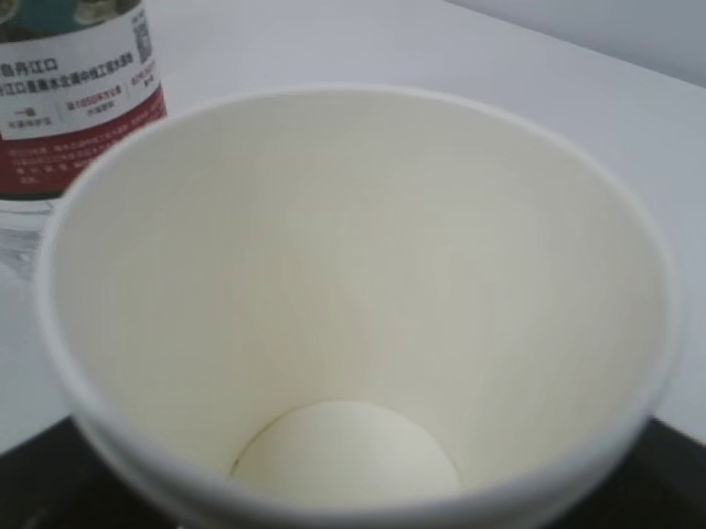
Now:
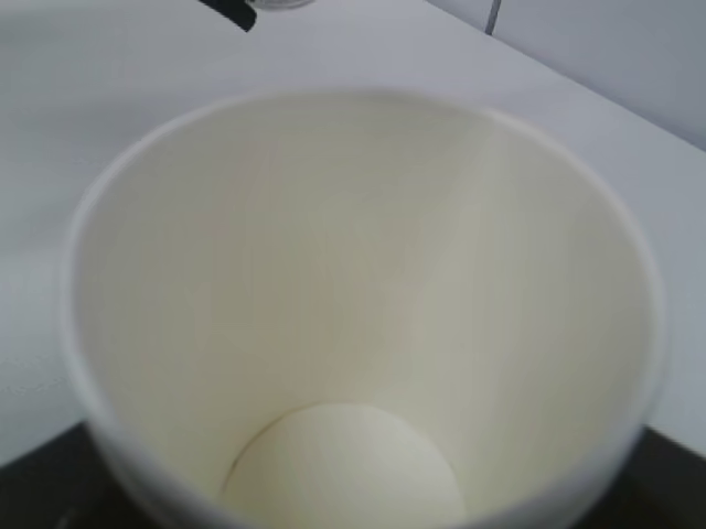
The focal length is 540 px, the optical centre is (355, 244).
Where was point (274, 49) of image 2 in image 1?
[189, 14]
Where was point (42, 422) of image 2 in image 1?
out of view
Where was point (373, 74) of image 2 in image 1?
[293, 27]
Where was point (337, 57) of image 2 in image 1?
[255, 17]
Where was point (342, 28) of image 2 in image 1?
out of view
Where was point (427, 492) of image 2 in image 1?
[366, 334]
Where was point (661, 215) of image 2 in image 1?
[587, 113]
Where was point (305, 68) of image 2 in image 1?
[222, 28]
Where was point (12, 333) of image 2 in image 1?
out of view
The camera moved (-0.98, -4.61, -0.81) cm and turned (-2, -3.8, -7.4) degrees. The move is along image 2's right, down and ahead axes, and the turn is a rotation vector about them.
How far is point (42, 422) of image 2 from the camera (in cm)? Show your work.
Same point in image 1: out of view, so can't triangulate
Estimated depth: about 17.5 cm
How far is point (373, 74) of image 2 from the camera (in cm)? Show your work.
Same point in image 1: (293, 27)
Lens distortion: small
Corrected for the turn = (293, 27) rotated by (2, 3.8, 7.4) degrees = (358, 2)
Parallax in y = 2 - 74 = -72 px
Pixels from centre = 2 - 244 = -242 px
Depth = (focal length * move down - pixels from centre * move ahead) / parallax = (540 * (-4.61) - (-242) * (-0.81)) / (-72) = (-2489.4 - 196.02) / (-72) = -2685.42 / (-72) = 37.3 cm
